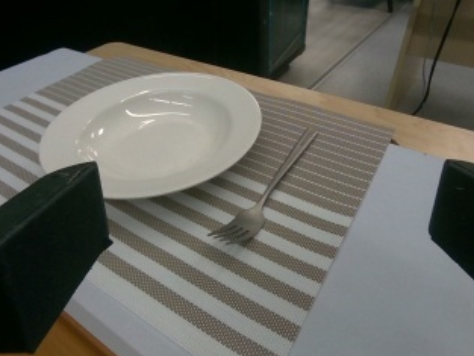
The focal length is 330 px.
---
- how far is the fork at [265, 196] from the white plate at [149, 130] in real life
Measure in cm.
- About 16.1 centimeters.
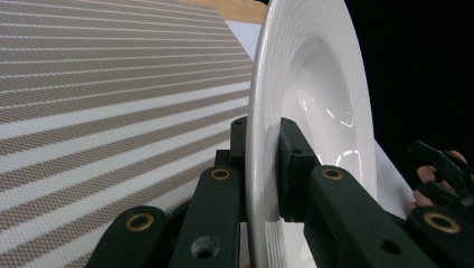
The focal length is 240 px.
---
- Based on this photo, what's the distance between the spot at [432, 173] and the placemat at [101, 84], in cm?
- About 50.2 centimeters apart.
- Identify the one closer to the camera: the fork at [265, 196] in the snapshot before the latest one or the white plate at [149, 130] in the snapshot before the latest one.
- The fork, by the look of it.
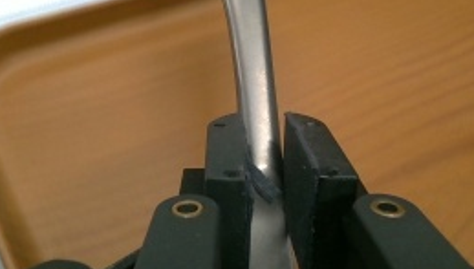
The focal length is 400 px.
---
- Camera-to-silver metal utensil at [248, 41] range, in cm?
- The camera is 11.6 centimeters from the silver metal utensil at [248, 41].
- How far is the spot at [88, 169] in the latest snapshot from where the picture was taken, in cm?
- Roughly 13.8 centimeters from the viewpoint.
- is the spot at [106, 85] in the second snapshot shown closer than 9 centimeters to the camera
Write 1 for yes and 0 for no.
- 0
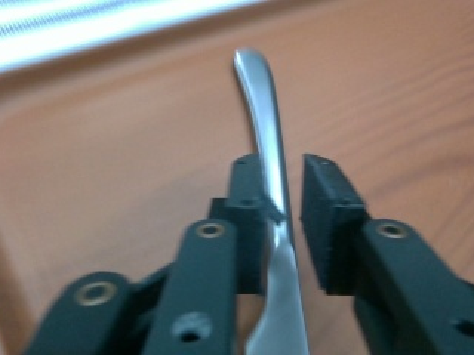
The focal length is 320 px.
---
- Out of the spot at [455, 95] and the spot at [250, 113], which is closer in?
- the spot at [250, 113]
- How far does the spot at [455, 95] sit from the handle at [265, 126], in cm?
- 12.7 centimeters or so.
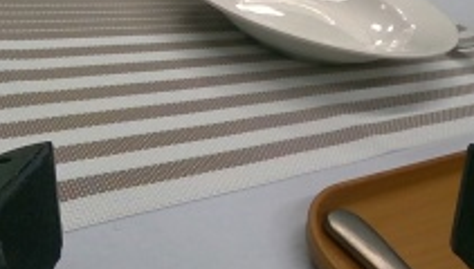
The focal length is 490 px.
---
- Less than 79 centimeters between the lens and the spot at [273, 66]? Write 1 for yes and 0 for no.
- 1
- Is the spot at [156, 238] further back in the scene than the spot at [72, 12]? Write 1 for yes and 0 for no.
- 0
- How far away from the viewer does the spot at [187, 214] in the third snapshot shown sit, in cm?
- Its depth is about 7.0 centimeters.
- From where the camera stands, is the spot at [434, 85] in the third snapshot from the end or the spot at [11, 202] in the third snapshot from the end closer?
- The spot at [11, 202] in the third snapshot from the end is closer.
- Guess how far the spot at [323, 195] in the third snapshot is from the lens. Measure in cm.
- The camera is 8.0 centimeters from the spot at [323, 195] in the third snapshot.
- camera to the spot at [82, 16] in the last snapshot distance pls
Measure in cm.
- The spot at [82, 16] in the last snapshot sits about 32.1 centimeters away.
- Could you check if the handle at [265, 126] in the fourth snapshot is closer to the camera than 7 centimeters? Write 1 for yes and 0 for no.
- 0
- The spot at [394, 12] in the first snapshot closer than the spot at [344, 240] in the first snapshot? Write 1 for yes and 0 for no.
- 0
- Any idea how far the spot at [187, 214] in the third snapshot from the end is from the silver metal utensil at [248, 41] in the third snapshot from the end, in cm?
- roughly 6.3 centimeters
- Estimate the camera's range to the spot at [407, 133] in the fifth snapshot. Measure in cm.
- It's about 29.5 centimeters away.
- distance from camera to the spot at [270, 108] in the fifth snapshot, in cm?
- 28.0 centimeters.
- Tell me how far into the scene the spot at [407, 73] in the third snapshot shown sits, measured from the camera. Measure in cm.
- It's 20.1 centimeters away.
